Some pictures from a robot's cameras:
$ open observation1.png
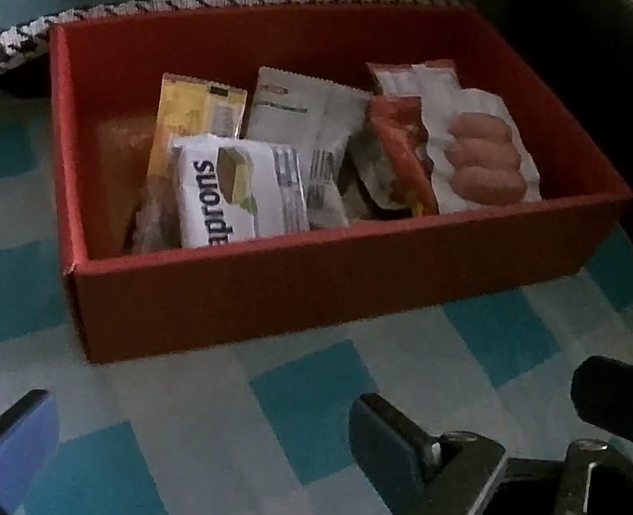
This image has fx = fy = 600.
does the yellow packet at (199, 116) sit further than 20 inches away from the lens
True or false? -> False
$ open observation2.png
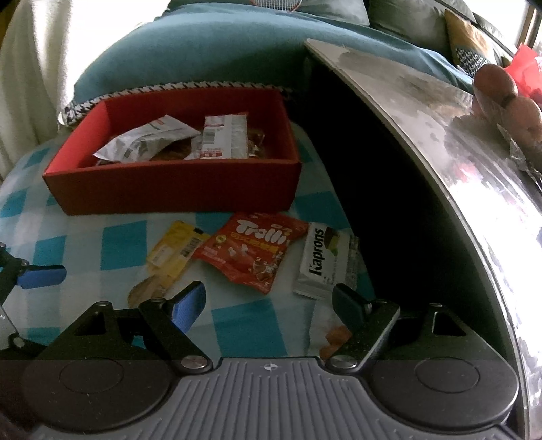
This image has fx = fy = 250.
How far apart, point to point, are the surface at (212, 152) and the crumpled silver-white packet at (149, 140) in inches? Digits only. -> 3.1
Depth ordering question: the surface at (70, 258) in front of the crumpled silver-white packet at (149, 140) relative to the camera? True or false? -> True
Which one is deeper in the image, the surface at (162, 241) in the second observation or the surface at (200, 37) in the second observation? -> surface at (200, 37) in the second observation
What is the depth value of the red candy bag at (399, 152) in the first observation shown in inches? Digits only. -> 12.0
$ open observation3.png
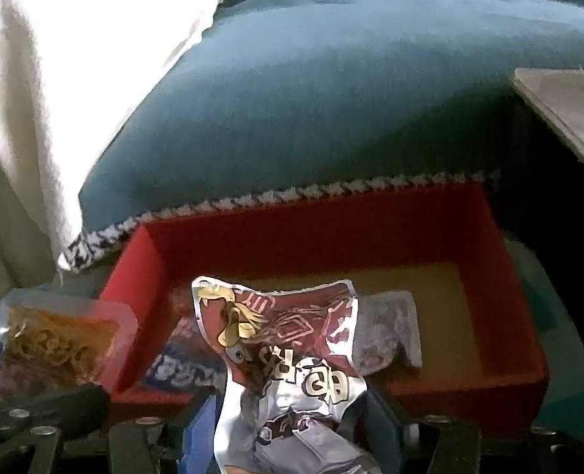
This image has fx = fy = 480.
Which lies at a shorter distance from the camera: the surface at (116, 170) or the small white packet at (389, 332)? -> small white packet at (389, 332)
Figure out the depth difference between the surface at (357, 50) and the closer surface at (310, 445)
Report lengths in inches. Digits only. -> 10.1
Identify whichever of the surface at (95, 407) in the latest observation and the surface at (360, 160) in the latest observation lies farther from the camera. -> surface at (360, 160) in the latest observation
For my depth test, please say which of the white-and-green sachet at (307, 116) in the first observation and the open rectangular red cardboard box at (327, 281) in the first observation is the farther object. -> white-and-green sachet
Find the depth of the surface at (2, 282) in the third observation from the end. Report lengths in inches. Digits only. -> 10.3
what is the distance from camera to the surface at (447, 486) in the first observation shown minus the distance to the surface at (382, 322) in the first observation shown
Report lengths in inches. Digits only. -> -8.1
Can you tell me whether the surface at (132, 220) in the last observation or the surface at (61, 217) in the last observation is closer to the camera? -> surface at (61, 217) in the last observation
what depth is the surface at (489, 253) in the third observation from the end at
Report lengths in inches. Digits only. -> 11.0
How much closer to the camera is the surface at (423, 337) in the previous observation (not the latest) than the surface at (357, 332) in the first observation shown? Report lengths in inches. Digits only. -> 8.9
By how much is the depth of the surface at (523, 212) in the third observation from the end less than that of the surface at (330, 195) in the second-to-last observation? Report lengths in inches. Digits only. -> 1.6
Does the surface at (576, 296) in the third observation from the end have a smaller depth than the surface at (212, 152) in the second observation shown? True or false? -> False
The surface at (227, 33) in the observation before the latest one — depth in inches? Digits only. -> 11.2
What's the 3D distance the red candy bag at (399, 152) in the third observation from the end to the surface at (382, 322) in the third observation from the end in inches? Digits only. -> 3.4
